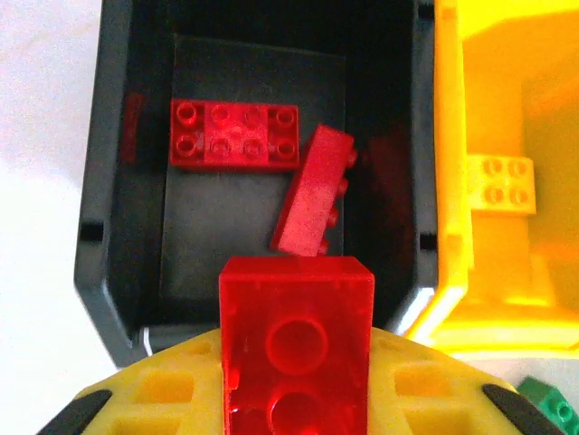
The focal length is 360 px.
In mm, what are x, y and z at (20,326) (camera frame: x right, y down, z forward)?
(-131, 53, 171)

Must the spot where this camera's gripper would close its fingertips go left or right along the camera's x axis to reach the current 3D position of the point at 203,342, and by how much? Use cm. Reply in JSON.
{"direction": "left", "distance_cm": 2.2}

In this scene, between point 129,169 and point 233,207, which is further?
point 233,207

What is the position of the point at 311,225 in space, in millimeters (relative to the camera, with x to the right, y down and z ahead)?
(10, 4, 166)

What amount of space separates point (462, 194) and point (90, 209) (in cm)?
12.7

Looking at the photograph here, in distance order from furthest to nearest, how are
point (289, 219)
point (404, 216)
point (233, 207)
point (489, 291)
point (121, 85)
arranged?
point (489, 291) > point (233, 207) > point (289, 219) > point (404, 216) > point (121, 85)

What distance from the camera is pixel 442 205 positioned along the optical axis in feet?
0.422

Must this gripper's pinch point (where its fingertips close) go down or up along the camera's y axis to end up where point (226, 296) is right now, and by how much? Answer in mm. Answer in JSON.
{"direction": "up", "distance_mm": 19}

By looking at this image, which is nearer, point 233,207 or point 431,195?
point 431,195

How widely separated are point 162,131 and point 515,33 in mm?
186

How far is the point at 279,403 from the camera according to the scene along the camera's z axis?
72 millimetres

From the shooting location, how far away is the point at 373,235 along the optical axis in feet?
0.527

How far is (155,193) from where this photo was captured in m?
0.165

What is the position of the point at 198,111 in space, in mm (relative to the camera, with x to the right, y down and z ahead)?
(-45, -51, 174)

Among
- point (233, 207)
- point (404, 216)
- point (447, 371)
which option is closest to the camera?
point (447, 371)

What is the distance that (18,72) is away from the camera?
0.593ft

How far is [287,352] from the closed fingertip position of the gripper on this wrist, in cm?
2.4

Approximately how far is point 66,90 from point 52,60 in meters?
0.017

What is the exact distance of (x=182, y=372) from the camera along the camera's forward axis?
0.069 metres

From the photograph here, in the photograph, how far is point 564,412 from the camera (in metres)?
0.195

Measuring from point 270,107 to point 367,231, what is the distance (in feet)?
0.257

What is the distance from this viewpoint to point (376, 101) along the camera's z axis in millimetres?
163

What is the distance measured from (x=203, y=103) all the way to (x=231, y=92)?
0.029 meters

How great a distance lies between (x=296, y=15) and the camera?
18.1 cm

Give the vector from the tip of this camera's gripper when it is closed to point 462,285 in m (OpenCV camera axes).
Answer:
(0.060, -0.011, 0.033)

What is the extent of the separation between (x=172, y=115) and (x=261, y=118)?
43mm

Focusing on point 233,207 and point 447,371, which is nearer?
point 447,371
